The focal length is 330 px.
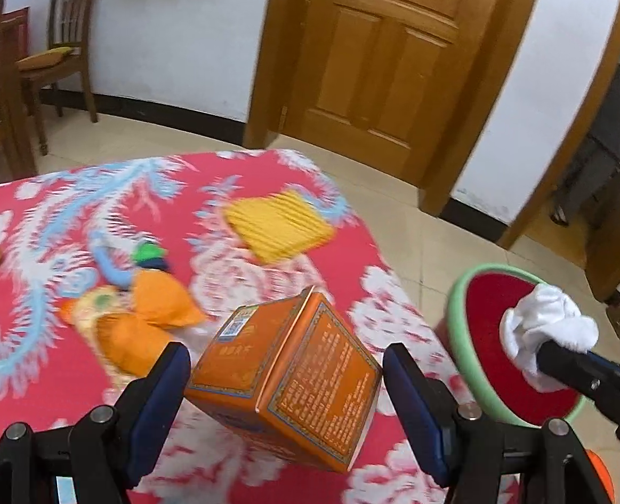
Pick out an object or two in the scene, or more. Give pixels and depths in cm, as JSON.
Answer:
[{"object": "orange box", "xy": [287, 383], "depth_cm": 8.4}]

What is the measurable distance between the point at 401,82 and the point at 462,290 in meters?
1.289

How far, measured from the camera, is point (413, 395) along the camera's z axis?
8.5 cm

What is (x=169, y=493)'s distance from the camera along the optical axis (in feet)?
0.459

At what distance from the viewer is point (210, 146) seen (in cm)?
144.2

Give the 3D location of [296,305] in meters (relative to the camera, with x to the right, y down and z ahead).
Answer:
(-0.004, 0.016, 0.101)

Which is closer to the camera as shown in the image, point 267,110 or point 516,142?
point 516,142

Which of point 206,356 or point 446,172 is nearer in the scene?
point 206,356

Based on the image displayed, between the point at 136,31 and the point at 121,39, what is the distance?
0.376 ft

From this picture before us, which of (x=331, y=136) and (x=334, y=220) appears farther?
(x=331, y=136)

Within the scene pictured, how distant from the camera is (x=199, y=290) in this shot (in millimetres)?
249

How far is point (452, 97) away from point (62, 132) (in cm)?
199.5

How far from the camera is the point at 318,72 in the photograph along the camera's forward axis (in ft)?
4.562

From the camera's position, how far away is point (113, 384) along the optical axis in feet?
0.579

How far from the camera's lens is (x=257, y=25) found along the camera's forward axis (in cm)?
110.0

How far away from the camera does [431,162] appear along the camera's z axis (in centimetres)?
147.8

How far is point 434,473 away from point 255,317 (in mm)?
75

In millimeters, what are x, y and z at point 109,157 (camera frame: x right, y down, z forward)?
(-901, -439, 1246)
